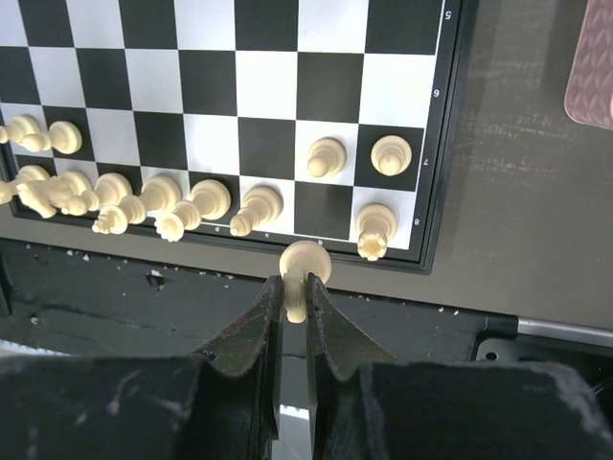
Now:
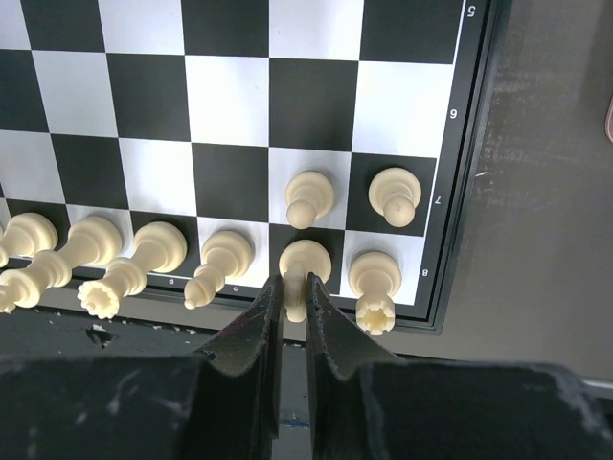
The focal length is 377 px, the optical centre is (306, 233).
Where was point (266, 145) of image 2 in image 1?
[294, 118]
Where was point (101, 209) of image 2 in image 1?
[166, 170]
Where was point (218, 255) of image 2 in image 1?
[256, 202]
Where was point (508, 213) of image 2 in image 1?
[487, 176]
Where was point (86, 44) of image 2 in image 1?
[164, 43]
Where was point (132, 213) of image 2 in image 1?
[190, 173]
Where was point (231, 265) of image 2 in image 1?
[265, 211]
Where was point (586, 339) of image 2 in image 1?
[558, 288]
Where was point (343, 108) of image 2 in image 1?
[352, 90]
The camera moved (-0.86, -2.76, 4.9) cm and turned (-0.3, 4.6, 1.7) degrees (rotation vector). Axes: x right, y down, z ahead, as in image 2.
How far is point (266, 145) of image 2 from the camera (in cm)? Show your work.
Same point in image 1: (294, 118)
Lens distortion: small
With the camera's turn undone = (294, 118) rotated by (0.3, -4.6, -1.7) degrees = (260, 116)
Parallax in y = 116 - 145 = -29 px
Pixels from centre = 116 - 233 = -117 px
Depth = (focal length × move down - pixels from centre × move ahead) / parallax = (377 × (-2.76) - (-117) × 4.9) / (-29) = (-1040.52 - (-573.3)) / (-29) = -467.22 / (-29) = 16.1 cm
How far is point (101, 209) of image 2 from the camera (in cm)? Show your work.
Same point in image 1: (166, 170)
Lens distortion: small
With the camera's turn undone = (166, 170) rotated by (0.3, -4.6, -1.7) degrees = (128, 171)
Parallax in y = 171 - 209 = -38 px
Pixels from centre = 171 - 233 = -62 px
Depth = (focal length × move down - pixels from centre × move ahead) / parallax = (377 × (-2.76) - (-62) × 4.9) / (-38) = (-1040.52 - (-303.8)) / (-38) = -736.72 / (-38) = 19.4 cm
